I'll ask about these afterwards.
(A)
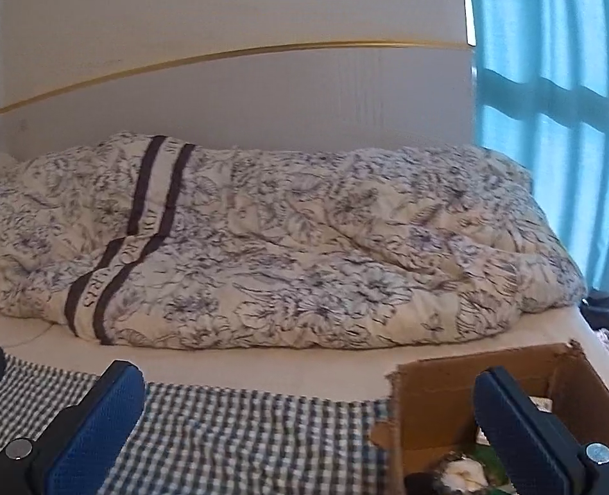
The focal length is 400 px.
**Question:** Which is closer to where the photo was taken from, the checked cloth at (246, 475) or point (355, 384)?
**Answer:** The checked cloth at (246, 475) is closest.

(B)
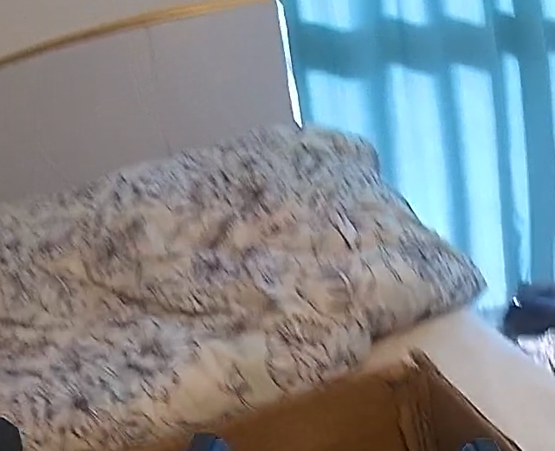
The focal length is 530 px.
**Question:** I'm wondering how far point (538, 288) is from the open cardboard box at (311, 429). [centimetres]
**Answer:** About 166 centimeters, straight-line.

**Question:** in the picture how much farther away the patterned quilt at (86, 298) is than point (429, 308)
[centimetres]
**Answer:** 16 centimeters, approximately.

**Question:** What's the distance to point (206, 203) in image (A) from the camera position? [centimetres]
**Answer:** 108 centimeters, roughly.

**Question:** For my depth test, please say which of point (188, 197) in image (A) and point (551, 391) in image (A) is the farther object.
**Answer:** I'd go with point (188, 197) in image (A).

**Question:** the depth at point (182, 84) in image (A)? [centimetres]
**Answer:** Point (182, 84) in image (A) sits about 133 centimeters away.

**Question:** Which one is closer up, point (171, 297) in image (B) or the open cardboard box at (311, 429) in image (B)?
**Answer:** The closer one is the open cardboard box at (311, 429) in image (B).

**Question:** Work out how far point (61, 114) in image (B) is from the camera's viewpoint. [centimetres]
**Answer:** Roughly 125 centimeters.

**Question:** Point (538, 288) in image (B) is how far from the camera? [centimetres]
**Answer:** About 174 centimeters.

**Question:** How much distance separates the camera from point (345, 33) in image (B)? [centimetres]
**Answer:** The depth is 140 centimeters.

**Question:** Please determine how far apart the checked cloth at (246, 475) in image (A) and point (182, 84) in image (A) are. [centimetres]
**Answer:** My estimate is 131 centimeters.

